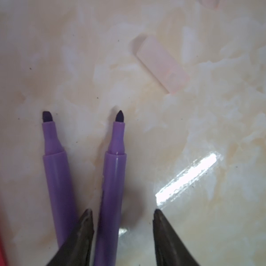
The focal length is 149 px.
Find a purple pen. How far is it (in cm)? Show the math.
Pixel: (114, 184)
Endpoints: (102, 187), (123, 190)
Size in the image = sqrt((123 - 102)**2 + (190 - 187)**2) = 21 px
Physical size ~ 1.4 cm
Depth = focal length * physical size / size in the image = 149 * 1.4 / 21 = 9.9 cm
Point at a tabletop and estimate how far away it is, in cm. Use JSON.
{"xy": [260, 138], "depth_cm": 10.9}
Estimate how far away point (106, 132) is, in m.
0.107
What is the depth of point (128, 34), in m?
0.104
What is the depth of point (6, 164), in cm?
10.6
